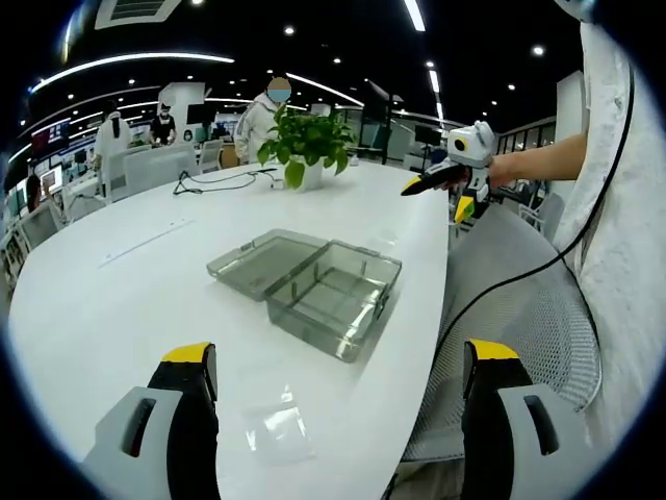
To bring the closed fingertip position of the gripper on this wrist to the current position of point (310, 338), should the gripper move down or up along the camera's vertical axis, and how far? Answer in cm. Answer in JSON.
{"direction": "down", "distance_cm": 3.3}

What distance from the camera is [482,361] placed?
72 millimetres

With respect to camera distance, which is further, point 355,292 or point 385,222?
point 385,222

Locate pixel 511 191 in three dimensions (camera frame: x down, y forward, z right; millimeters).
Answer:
(-785, 2219, 2356)

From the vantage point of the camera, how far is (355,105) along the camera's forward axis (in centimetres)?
485.3

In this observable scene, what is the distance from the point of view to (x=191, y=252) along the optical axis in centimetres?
34.1

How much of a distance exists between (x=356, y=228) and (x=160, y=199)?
2.313 ft

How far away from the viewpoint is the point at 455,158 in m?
0.328

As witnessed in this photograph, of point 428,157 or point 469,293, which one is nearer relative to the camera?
point 469,293

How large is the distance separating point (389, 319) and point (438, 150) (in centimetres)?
535.6

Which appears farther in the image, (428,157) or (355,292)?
(428,157)

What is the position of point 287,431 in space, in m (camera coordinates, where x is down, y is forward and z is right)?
(0.152, 0.132, -0.042)

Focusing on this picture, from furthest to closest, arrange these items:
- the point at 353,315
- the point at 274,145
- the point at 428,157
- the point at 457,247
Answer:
the point at 428,157 > the point at 274,145 > the point at 457,247 > the point at 353,315

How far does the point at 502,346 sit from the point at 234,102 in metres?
6.161

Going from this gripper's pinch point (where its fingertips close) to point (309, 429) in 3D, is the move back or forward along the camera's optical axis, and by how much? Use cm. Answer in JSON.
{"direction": "forward", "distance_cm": 2.1}

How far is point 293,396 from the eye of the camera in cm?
16.5

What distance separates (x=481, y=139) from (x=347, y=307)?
34.1 cm

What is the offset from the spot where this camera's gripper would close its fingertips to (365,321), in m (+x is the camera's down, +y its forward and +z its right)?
(0.031, 0.143, 0.030)

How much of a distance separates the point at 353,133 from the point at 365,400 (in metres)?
0.768

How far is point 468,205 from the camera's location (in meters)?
0.282

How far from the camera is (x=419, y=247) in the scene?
0.456m

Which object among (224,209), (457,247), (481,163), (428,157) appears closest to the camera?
(481,163)

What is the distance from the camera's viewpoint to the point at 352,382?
184 mm

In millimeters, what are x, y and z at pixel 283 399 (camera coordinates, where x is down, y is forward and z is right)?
(136, 160, -49)

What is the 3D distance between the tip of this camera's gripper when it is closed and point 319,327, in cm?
7.9

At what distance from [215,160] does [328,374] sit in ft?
10.234

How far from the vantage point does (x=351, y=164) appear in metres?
1.508
